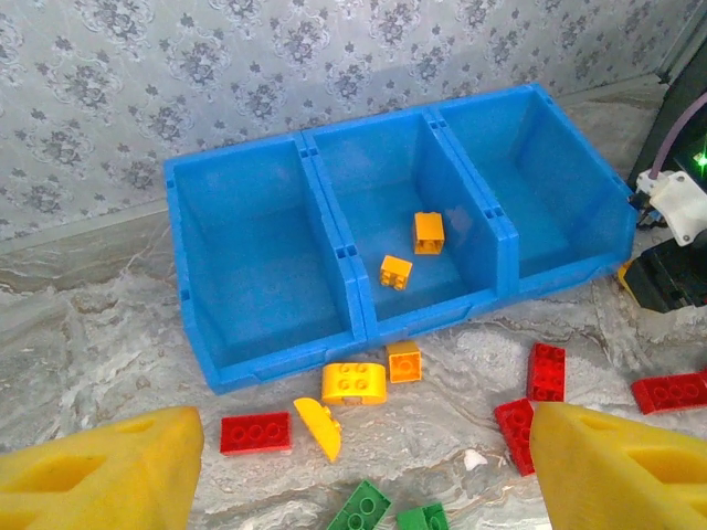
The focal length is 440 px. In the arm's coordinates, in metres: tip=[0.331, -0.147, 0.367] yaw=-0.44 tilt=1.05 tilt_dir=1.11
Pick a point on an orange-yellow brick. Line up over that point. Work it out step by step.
Orange-yellow brick: at (396, 269)
Going straight down, the gripper lands at: (357, 528)
Error right in the image: about 0.043 m
Error up in the image: about 0.245 m
Image right, in the arm's axes = (cos(yaw), sin(yaw)) = (cos(-0.44), sin(-0.44)) = (0.905, -0.426)
Image up, in the arm's axes = (-sin(yaw), cos(yaw)) = (0.426, 0.905)
Move = error right * image right + error up * image up = 0.043 * (0.905, -0.426) + 0.245 * (0.426, 0.905) = (0.143, 0.203) m
Target = tip + move = (0.331, -0.147) + (0.143, 0.203) = (0.474, 0.056) m
Length of the move = sqrt(0.143^2 + 0.203^2) = 0.248 m
Lined up before the move (within 0.02 m)? 0.248 >= 0.02, so no
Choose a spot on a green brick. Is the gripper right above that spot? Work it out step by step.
Green brick: at (367, 507)
Going straight down, the gripper lands at: (357, 528)
Error right in the image: about 0.010 m
Error up in the image: about 0.015 m
Image right, in the arm's axes = (cos(yaw), sin(yaw)) = (cos(-0.44), sin(-0.44)) = (0.905, -0.426)
Image up, in the arm's axes = (-sin(yaw), cos(yaw)) = (0.426, 0.905)
Move = error right * image right + error up * image up = 0.010 * (0.905, -0.426) + 0.015 * (0.426, 0.905) = (0.015, 0.009) m
Target = tip + move = (0.331, -0.147) + (0.015, 0.009) = (0.346, -0.138) m
Length of the move = sqrt(0.015^2 + 0.009^2) = 0.017 m
Lined up (within 0.02 m)? 0.017 < 0.02, so yes
